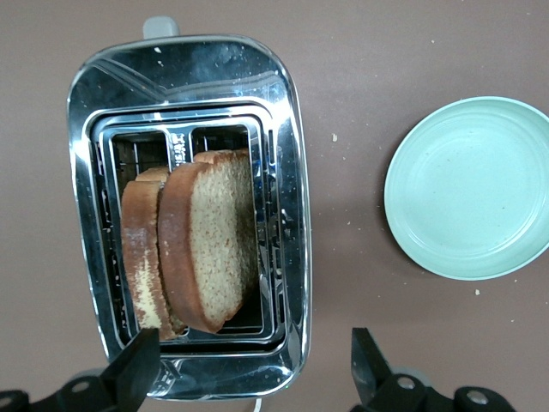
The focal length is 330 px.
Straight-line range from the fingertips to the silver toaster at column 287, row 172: 96 millimetres.
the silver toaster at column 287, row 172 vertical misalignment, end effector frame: 81 millimetres up.
